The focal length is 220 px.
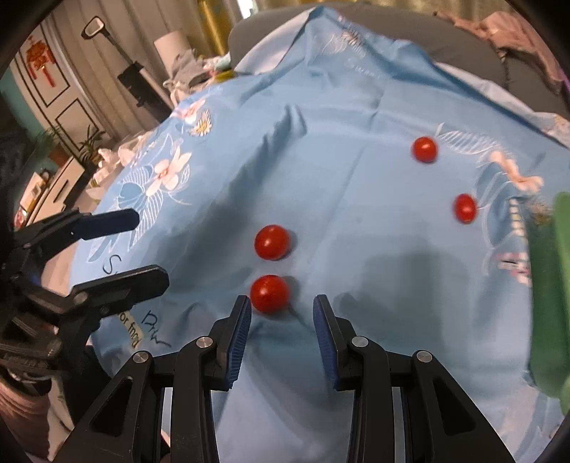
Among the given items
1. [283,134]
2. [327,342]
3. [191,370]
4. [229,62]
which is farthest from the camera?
[229,62]

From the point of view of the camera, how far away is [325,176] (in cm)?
21.7

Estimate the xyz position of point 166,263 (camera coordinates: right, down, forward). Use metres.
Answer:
(-0.116, 0.019, 0.195)

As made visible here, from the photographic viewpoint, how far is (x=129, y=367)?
0.06 meters

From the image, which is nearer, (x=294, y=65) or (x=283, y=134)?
(x=283, y=134)

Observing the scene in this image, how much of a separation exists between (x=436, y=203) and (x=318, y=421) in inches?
8.15

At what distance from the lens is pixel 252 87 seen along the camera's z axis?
349 mm

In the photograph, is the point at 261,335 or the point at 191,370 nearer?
the point at 191,370

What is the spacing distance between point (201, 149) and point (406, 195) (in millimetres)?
275

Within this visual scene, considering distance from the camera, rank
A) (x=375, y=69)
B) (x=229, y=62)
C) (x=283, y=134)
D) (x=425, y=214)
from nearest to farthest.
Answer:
(x=425, y=214) → (x=283, y=134) → (x=375, y=69) → (x=229, y=62)

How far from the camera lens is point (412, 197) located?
18.4cm

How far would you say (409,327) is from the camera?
12.9 centimetres

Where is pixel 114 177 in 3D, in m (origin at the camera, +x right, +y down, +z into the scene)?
(-0.623, -0.246, 0.601)

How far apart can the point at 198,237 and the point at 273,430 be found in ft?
0.50

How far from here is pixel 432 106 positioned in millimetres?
255

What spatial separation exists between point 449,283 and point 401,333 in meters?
0.06

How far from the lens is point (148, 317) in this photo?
168 mm

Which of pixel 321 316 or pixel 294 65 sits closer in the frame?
pixel 321 316

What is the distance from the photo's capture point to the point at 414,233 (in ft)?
0.54

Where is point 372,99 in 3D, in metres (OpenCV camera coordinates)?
(0.125, -0.202, 0.240)

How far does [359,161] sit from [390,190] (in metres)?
0.05

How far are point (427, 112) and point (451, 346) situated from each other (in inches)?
12.90

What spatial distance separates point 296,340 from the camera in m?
0.13
